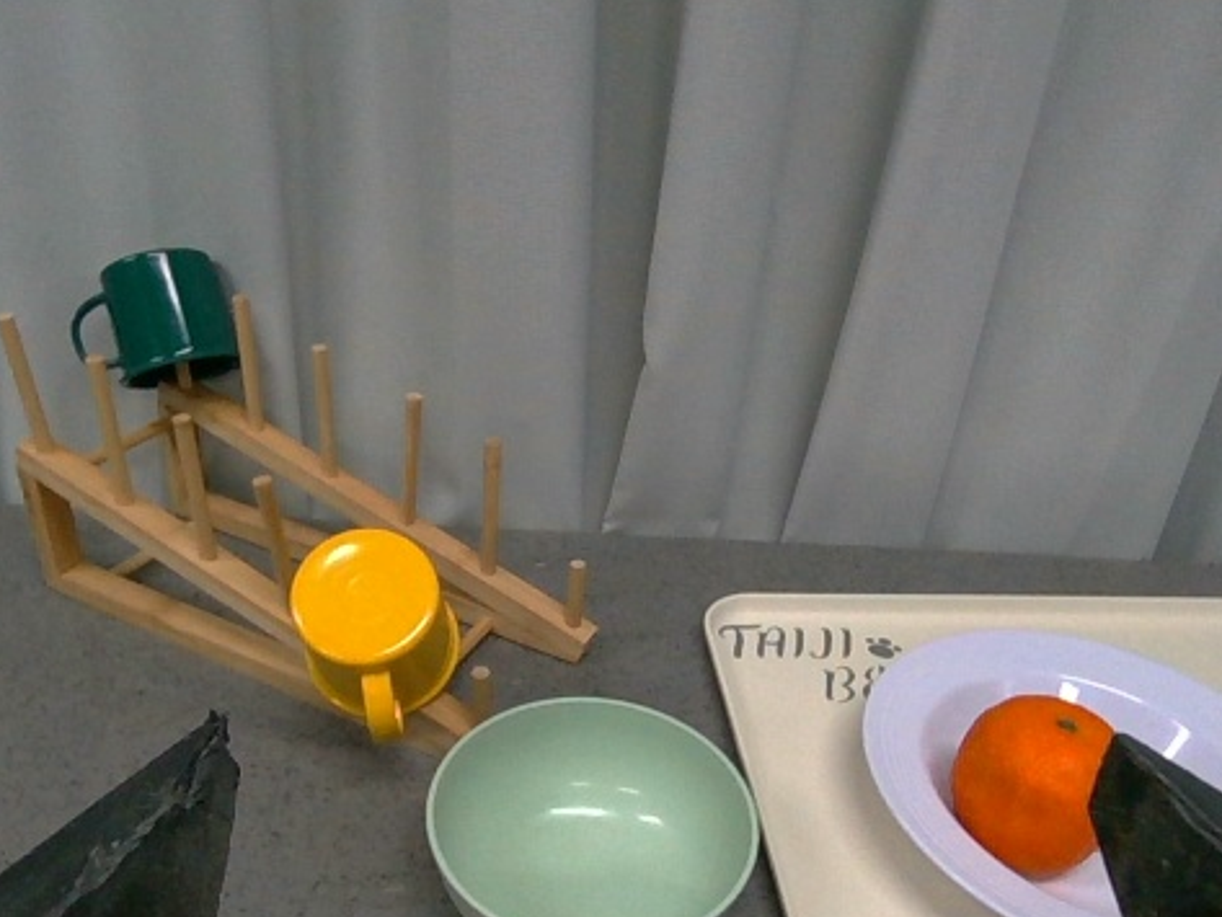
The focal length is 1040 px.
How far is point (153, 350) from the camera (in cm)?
61.5
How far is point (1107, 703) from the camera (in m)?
0.562
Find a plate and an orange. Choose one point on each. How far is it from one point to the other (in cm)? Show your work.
Plate: at (941, 683), depth ≈ 55.5 cm
Orange: at (1029, 760), depth ≈ 44.9 cm
Difference across the image ≈ 2.3 cm
Depth difference = 55.5 - 44.9 = 10.6 cm
Straight-line distance = √(difference across the image² + depth difference²) = √(2.3² + 10.6²) = 10.8 cm
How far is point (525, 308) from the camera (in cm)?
62.5
